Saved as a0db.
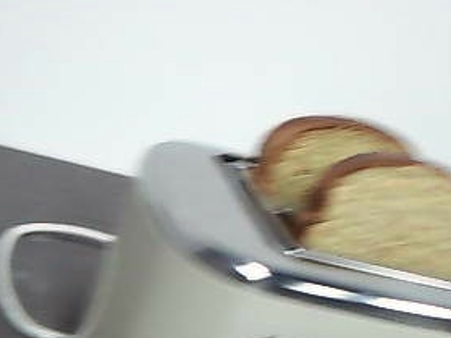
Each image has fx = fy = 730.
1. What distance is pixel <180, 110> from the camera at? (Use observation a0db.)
about 84.5 centimeters
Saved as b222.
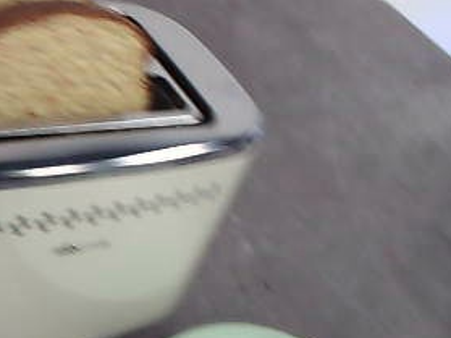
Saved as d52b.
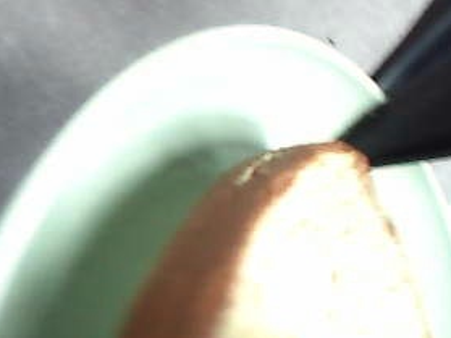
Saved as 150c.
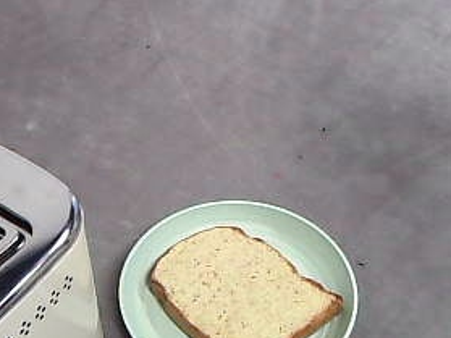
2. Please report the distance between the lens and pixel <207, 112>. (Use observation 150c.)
about 82.1 centimeters
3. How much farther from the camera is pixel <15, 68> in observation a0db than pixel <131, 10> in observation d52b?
39.4 centimeters
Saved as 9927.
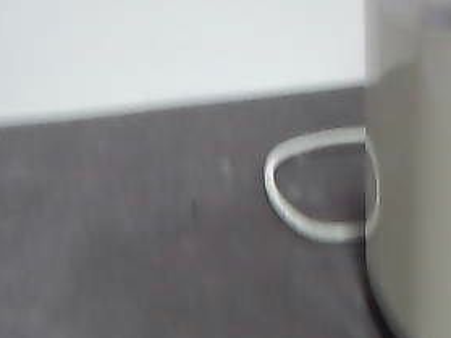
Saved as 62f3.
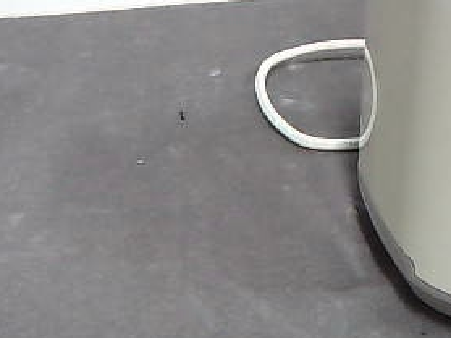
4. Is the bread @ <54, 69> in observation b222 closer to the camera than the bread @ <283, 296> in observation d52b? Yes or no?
no
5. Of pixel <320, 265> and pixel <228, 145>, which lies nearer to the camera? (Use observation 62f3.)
pixel <320, 265>
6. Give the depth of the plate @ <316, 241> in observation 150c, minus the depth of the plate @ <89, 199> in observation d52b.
53.6 centimeters
